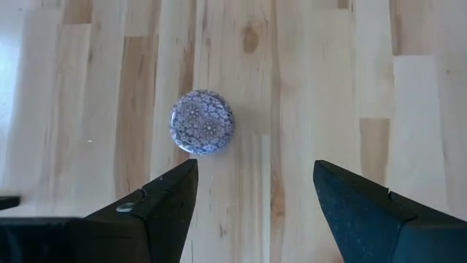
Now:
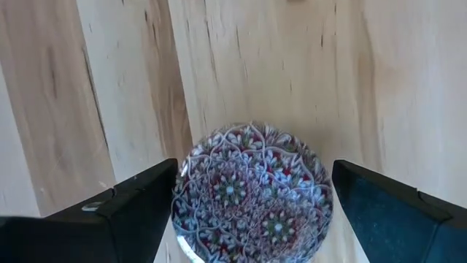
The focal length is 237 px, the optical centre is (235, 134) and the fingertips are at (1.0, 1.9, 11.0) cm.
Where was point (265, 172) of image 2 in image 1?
[206, 105]
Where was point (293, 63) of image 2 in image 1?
[243, 76]
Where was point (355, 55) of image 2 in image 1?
[272, 78]
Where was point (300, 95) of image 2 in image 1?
[244, 90]
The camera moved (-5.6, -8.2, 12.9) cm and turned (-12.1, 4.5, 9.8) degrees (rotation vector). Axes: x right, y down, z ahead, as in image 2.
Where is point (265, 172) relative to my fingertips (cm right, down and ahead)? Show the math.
Same point in image 1: (206, 105)
Lens distortion: small
With the camera's turn undone = (206, 105) rotated by (12.1, -4.5, -9.8) degrees = (176, 59)
Disparity in y = 59 - 172 = -113 px
Pixels from centre = 59 - 134 = -75 px
Depth = (focal length · move down - pixels from centre · move ahead) / disparity = (237 · (-8.2) - (-75) · 12.9) / (-113) = (-1943.4 - (-967.5)) / (-113) = -975.9 / (-113) = 8.6 cm
Right of the camera = (x - centre x) · depth / focal length = (265 - 235) · 8.6 / 237 = 1.1 cm
Down from the camera = (y - centre y) · depth / focal length = (172 - 134) · 8.6 / 237 = 1.4 cm
Offset = (right, down, depth) - fingertips = (1.1, 1.4, 8.6) - (1.0, 1.9, 11.0) = (0.1, -0.5, -2.4) cm
Between the fingers? maybe
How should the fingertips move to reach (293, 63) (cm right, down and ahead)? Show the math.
Same point in image 1: (243, 76)
Lens distortion: small
With the camera's turn undone = (243, 76) rotated by (12.1, -4.5, -9.8) degrees = (209, 20)
Disparity in x = 209 - 293 = -84 px
Pixels from centre = 209 - 235 = -26 px
Depth = (focal length · move right - pixels from centre · move ahead) / disparity = (237 · (-5.6) - (-26) · 12.9) / (-84) = (-1327.2 - (-335.4)) / (-84) = -991.8 / (-84) = 11.8 cm
Right of the camera = (x - centre x) · depth / focal length = (293 - 235) · 11.8 / 237 = 2.9 cm
Down from the camera = (y - centre y) · depth / focal length = (63 - 134) · 11.8 / 237 = -3.5 cm
Offset = (right, down, depth) - fingertips = (2.9, -3.5, 11.8) - (1.0, 1.9, 11.0) = (1.9, -5.4, 0.8) cm
Between the fingers? no
